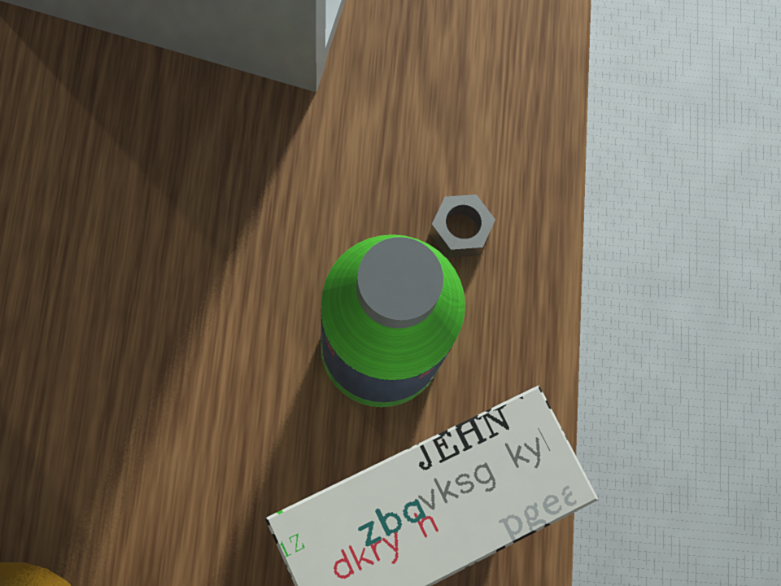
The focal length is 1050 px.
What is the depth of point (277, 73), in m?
0.504
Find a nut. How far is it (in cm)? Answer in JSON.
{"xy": [468, 209], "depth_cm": 49.2}
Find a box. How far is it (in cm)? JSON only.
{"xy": [438, 502], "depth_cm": 30.1}
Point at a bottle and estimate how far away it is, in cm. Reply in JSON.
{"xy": [389, 319], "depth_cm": 36.4}
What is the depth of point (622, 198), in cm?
142.3
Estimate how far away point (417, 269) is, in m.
0.368
